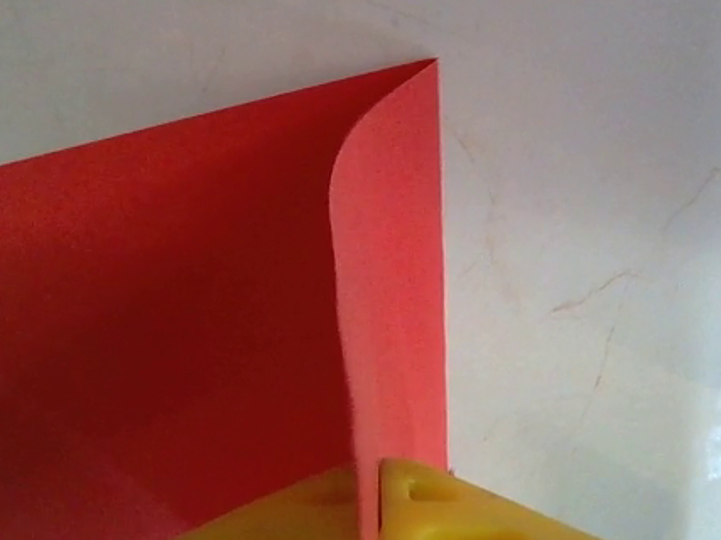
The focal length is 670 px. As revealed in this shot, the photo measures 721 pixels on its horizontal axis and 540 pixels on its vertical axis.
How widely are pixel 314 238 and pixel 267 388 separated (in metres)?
0.028

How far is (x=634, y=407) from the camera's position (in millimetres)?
229

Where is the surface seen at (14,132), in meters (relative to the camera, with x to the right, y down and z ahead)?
(-0.042, -0.017, 0.080)

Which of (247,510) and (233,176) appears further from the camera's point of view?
(233,176)

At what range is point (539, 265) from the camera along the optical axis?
0.531 ft

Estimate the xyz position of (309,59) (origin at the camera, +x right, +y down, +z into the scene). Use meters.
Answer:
(-0.008, -0.033, 0.102)

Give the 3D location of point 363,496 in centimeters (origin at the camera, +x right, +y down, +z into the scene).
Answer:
(0.0, 2.7, 7.9)

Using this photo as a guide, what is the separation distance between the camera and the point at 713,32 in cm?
17.9

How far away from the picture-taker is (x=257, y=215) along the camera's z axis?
0.104 meters

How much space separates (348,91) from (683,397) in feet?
0.690

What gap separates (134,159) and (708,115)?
17.2 cm

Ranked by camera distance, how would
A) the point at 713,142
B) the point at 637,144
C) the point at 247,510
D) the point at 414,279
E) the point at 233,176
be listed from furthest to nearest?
the point at 713,142 > the point at 637,144 > the point at 414,279 > the point at 233,176 > the point at 247,510

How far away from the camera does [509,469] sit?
0.186 m

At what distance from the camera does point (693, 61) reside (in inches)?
6.97

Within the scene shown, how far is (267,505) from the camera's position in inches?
3.09

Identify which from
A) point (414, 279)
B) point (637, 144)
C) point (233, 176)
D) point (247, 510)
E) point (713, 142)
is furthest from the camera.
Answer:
point (713, 142)

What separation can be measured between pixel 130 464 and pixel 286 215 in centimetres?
4.6

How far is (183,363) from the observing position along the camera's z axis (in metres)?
0.104

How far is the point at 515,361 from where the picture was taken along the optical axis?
170 millimetres

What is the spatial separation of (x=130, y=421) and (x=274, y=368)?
25 mm

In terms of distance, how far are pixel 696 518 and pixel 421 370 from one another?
10.19 inches

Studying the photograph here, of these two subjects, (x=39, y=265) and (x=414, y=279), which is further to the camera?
(x=414, y=279)

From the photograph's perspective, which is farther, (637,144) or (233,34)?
(637,144)
